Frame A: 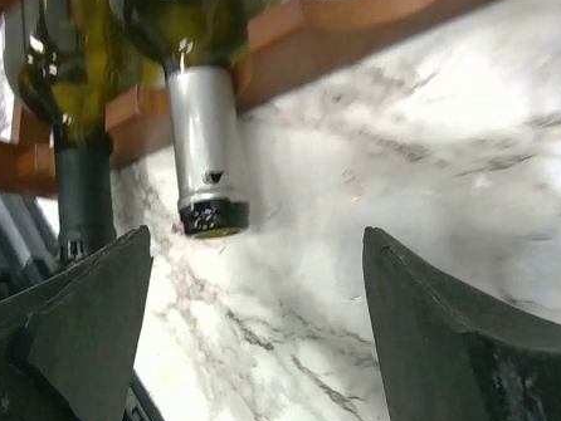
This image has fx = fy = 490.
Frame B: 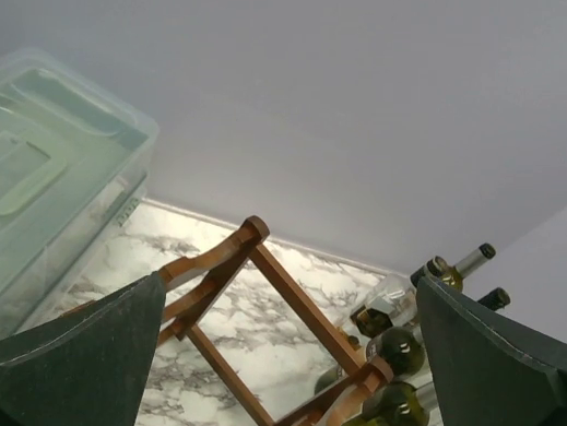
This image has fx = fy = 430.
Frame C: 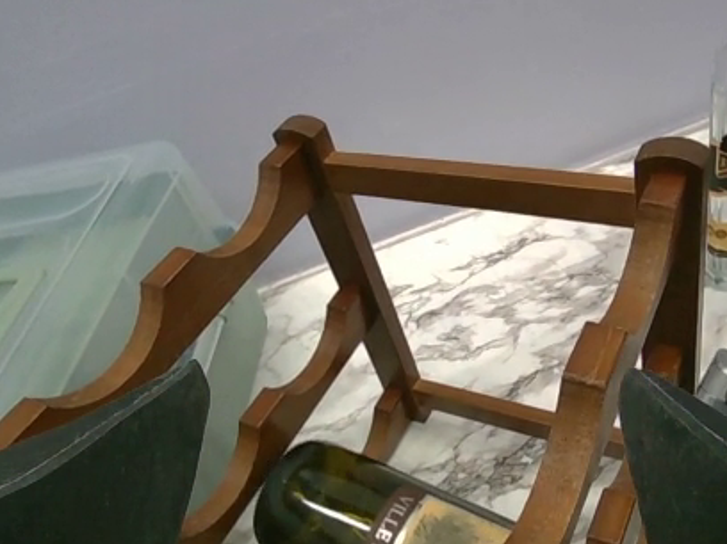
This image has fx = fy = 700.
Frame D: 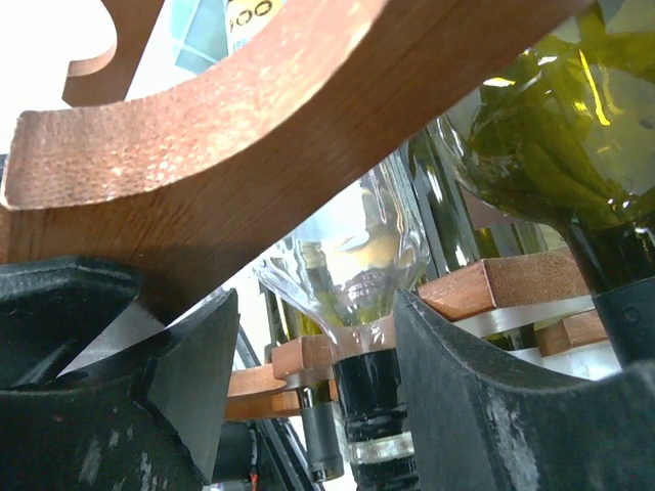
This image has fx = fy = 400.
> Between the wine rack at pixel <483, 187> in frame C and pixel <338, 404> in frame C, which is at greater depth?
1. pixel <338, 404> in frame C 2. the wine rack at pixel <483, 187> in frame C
1
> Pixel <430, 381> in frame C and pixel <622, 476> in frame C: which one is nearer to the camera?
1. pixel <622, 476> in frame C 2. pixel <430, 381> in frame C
1
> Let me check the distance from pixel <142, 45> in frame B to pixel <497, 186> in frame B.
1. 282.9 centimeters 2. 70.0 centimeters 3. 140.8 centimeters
2
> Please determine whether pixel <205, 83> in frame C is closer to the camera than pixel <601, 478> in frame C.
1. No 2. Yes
1
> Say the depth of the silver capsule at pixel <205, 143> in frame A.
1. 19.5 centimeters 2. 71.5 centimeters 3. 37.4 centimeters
1
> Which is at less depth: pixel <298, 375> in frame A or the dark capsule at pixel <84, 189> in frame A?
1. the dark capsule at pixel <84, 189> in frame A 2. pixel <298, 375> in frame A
2
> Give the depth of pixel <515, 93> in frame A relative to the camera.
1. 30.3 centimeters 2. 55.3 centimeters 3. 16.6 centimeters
3
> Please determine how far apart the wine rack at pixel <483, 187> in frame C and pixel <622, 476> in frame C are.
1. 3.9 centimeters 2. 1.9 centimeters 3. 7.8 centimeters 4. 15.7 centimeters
4
